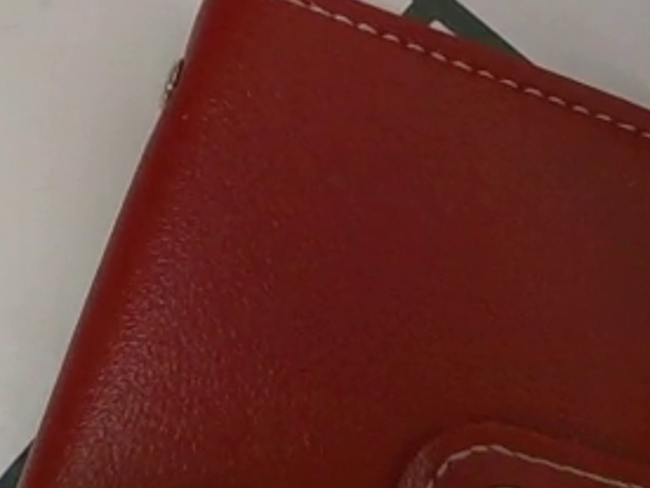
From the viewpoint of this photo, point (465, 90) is 4.4 inches away.
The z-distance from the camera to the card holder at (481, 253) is 4.3 inches.
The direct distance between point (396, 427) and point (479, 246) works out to 0.9 inches.
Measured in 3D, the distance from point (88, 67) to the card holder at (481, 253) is 2.3 inches.
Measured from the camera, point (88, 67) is 4.9 inches away.
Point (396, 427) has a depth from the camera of 4.1 inches.
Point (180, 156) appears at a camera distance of 4.2 inches.
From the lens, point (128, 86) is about 4.9 inches away.
